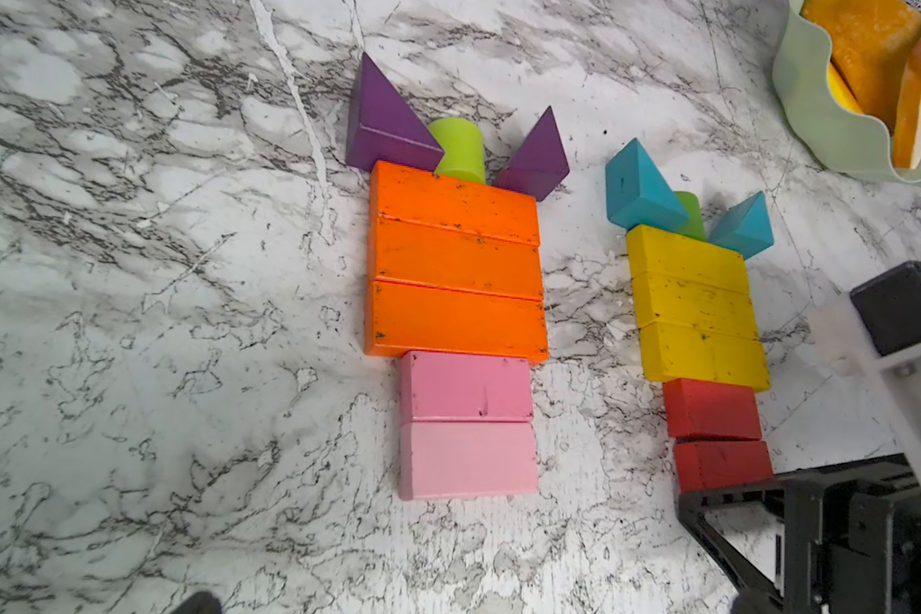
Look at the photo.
(1) Sliding a ruler held flat across the picture from its bottom edge upward, which of the purple triangle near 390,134 or the red block near 710,410 does the ruler reach first?
A) the red block
B) the purple triangle
Solution: A
(2) If the purple triangle started tipping sideways toward the red block near 710,410, which side of the purple triangle, left or right as the camera sees it, would need a brace?
A) right
B) left
Solution: A
(3) Moving sideways, through which edge could the red block near 710,410 leave the frame only after the longer trip: right or left?
A) right
B) left
Solution: B
